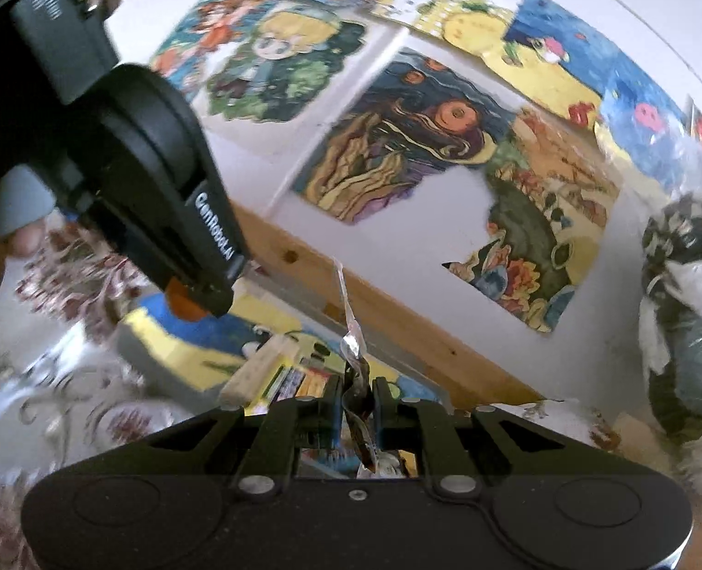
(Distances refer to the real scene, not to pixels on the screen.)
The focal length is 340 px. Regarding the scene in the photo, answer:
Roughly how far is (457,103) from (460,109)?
0.58 inches

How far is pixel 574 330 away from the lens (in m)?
0.537

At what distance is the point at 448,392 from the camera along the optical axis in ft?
1.545

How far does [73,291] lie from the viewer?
257 millimetres

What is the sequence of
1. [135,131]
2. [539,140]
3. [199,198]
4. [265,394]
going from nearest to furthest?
[135,131], [199,198], [265,394], [539,140]

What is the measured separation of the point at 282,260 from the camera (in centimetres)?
52.1

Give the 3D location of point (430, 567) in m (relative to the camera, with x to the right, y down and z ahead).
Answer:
(0.011, 0.038, 0.034)

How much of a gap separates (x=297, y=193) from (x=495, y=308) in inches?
15.61

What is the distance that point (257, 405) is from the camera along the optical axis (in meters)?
0.257

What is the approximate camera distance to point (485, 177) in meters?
0.549

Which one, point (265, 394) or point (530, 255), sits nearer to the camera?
point (265, 394)

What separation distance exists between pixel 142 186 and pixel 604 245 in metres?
0.702

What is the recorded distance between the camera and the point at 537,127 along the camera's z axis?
1.754ft

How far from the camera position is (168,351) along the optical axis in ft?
0.977

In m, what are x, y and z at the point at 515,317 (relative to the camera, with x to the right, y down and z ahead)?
(0.286, 0.054, 0.551)

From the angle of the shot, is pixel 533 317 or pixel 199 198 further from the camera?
pixel 533 317

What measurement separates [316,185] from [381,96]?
211 mm

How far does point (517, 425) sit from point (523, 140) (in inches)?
24.38

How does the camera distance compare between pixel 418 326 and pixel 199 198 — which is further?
pixel 418 326

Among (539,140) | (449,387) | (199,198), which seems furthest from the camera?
(539,140)

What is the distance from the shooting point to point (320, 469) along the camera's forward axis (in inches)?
9.42

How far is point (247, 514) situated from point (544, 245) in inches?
24.47

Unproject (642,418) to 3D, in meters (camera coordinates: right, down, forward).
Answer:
(0.535, 0.237, 0.423)
